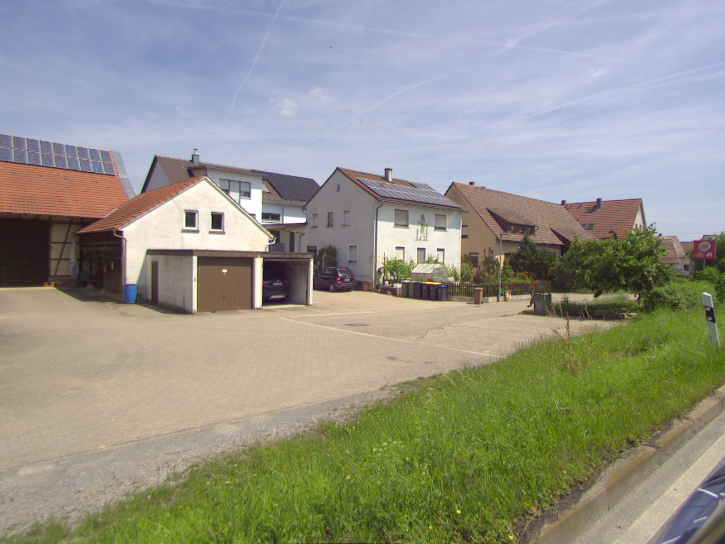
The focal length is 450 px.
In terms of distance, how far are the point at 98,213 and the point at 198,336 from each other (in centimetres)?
2245

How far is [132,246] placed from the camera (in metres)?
21.8

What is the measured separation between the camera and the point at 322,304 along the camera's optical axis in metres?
23.6

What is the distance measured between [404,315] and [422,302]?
7.30m

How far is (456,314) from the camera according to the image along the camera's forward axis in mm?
20239

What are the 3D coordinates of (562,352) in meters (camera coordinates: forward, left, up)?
(9.62, -4.22, -1.62)

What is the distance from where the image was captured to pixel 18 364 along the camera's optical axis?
27.9 ft

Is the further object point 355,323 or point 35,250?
point 35,250

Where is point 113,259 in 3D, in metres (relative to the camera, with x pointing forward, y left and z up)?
(22.78, 12.78, 0.61)

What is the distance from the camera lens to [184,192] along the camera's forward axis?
23412 mm

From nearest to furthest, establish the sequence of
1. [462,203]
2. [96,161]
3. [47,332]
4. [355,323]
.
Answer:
[47,332] < [355,323] < [96,161] < [462,203]

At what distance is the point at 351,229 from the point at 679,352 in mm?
28983

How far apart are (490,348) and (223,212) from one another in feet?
59.9

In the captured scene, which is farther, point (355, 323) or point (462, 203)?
point (462, 203)

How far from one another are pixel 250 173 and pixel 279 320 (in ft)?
82.0

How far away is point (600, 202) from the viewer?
235ft

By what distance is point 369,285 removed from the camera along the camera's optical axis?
3312 cm

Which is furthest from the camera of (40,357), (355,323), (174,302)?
(174,302)

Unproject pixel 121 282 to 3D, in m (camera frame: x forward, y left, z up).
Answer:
(21.71, 11.79, -0.47)

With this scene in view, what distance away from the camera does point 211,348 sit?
10.5 m

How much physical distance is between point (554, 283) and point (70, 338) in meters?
37.0

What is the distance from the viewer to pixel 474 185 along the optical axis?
49.2m
